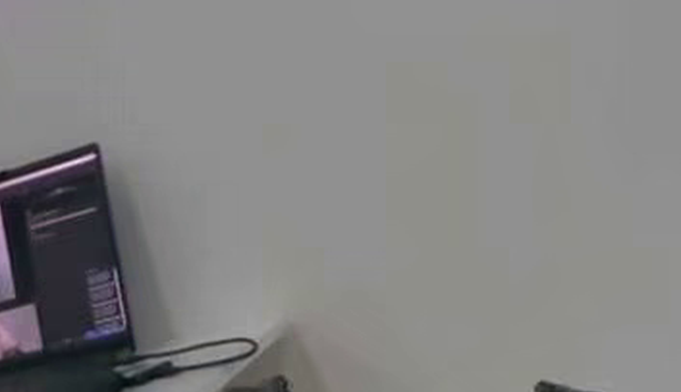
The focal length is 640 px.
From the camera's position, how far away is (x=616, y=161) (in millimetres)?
674

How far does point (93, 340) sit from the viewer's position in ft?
2.48

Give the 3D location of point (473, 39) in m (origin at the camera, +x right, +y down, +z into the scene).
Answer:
(0.148, -0.171, 0.706)

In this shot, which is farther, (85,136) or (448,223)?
(85,136)

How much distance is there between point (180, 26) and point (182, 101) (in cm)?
8.8

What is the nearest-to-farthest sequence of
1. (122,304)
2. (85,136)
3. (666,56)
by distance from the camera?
(666,56) → (122,304) → (85,136)

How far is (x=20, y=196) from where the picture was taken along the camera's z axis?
0.81 m

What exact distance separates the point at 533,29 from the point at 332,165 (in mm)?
267

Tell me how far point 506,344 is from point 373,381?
0.534ft

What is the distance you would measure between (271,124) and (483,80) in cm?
25.0

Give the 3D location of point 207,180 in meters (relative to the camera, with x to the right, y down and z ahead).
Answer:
(-0.159, -0.017, 0.785)

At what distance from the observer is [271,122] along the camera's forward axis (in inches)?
30.07

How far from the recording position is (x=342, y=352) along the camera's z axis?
75.1 centimetres

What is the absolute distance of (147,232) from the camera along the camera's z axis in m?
0.81

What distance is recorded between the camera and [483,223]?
709 mm

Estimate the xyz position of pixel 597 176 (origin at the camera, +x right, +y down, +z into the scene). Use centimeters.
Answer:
(28.0, -2.1, 67.9)

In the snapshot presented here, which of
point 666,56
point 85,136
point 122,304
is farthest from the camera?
point 85,136

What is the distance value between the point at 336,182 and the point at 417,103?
0.425 ft

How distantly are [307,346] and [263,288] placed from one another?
88 millimetres

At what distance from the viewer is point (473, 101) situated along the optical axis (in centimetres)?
70.8

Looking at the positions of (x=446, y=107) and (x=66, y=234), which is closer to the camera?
(x=446, y=107)

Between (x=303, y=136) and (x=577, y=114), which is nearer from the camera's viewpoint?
(x=577, y=114)

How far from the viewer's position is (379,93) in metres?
0.73
